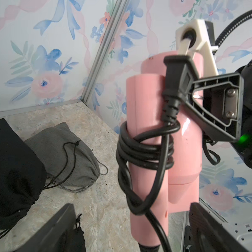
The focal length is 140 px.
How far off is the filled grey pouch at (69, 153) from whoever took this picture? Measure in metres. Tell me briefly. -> Looks like 0.425m.
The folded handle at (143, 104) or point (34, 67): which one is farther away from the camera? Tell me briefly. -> Point (34, 67), by depth.
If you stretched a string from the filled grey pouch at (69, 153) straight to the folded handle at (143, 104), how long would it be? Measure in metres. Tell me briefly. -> Roughly 0.382m in a straight line.
